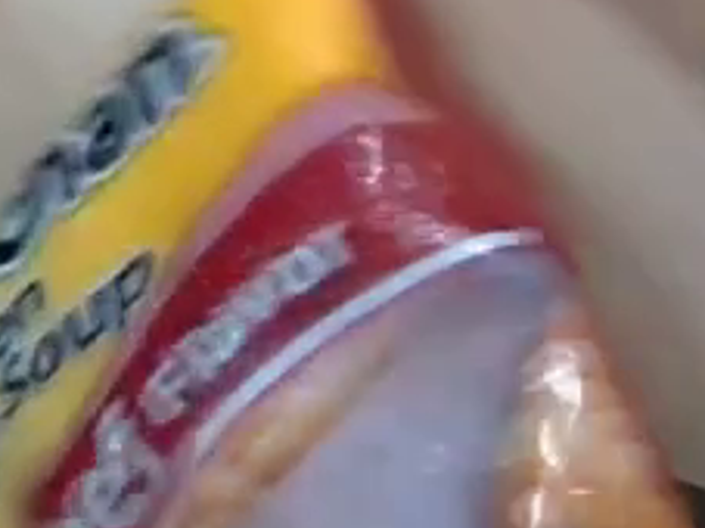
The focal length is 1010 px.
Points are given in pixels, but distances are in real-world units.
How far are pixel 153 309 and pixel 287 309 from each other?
2.0 cm

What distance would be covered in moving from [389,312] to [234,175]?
27mm

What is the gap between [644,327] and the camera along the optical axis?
0.11 metres

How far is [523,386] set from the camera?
0.299 ft

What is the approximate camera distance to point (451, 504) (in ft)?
0.30

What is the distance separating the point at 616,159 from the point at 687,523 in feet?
0.14

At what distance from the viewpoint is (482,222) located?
0.322ft

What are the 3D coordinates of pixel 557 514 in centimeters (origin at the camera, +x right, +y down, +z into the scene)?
(1.6, 2.0, 8.7)

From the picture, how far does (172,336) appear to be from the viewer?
0.11m

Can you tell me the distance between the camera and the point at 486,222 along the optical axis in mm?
98

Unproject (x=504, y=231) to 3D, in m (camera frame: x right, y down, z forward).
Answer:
(0.013, -0.003, 0.098)

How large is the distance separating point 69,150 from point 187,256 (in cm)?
3.1

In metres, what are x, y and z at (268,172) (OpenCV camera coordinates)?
(-0.009, -0.010, 0.112)

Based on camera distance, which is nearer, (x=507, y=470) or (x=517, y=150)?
(x=507, y=470)

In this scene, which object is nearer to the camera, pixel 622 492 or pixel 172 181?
pixel 622 492

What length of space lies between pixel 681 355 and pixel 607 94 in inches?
1.12

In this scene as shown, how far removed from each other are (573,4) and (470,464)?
0.06m

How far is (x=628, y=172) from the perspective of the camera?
116 mm

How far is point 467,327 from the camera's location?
0.09 m

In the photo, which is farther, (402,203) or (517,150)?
(517,150)

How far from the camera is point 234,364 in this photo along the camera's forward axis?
10.4 centimetres
